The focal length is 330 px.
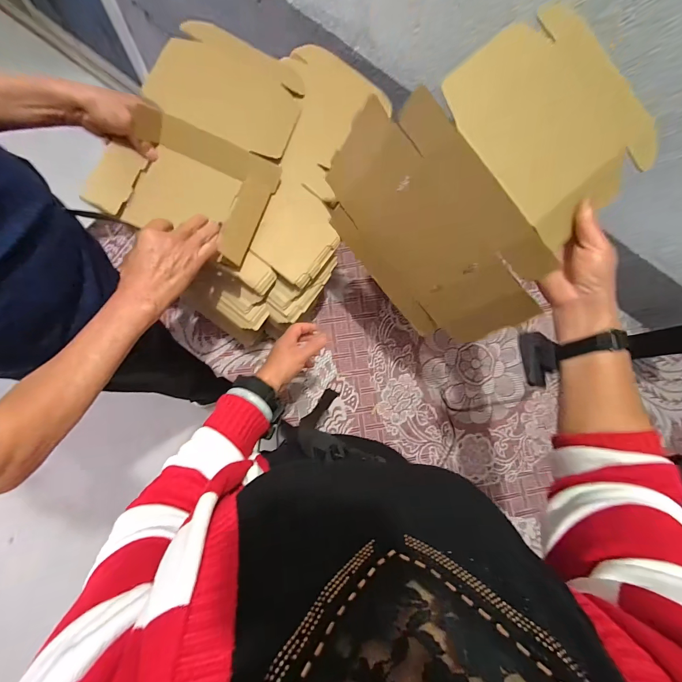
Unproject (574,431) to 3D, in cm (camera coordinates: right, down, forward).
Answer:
(27.4, 10.8, 39.4)

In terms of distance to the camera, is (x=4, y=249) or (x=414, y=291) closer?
(x=4, y=249)

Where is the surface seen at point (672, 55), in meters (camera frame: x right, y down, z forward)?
(0.429, -0.369, 0.460)

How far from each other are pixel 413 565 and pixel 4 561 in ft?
5.218

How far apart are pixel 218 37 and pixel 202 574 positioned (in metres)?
0.773

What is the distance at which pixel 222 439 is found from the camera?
0.400m

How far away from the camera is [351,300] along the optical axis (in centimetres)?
75.3

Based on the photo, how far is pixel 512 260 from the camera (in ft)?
1.352

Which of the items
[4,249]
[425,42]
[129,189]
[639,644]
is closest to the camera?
[639,644]

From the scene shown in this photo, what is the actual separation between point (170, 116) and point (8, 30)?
1759 millimetres

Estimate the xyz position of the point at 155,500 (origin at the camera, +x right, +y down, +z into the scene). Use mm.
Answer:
(-202, 175, 341)

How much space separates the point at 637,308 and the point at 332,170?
2.436 ft

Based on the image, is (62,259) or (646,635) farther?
(62,259)

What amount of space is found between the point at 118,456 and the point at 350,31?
1.646 m

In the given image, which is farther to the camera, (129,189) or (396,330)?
(396,330)

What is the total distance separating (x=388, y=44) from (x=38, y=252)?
0.692m

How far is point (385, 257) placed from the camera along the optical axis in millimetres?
546

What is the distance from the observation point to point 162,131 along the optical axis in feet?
1.740

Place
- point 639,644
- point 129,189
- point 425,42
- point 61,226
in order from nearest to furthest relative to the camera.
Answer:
point 639,644, point 61,226, point 129,189, point 425,42

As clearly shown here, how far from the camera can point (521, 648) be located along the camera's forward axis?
173mm

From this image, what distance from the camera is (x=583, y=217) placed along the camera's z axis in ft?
1.311

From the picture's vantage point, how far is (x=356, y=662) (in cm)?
15.6

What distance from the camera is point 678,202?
0.581 m
